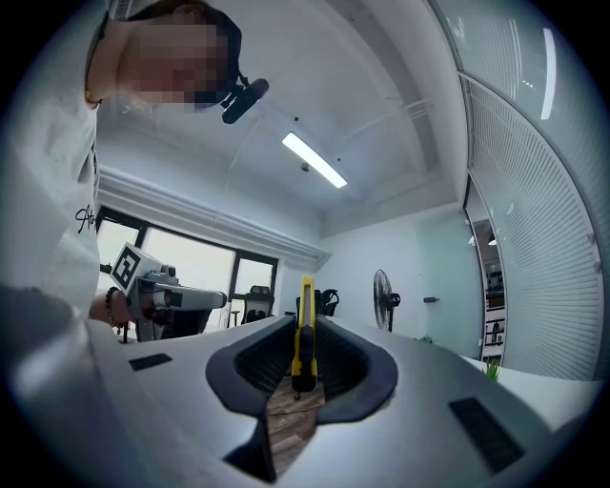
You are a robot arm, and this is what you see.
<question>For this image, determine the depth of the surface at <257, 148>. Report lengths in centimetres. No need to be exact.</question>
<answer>221</answer>
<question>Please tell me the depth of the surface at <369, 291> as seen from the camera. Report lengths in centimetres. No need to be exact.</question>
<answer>249</answer>
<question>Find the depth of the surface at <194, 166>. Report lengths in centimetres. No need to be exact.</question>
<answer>204</answer>
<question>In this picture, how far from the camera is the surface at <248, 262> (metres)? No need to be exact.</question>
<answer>2.79</answer>
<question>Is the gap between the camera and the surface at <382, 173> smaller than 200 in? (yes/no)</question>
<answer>yes</answer>
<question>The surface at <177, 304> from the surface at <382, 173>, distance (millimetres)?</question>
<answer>3429</answer>
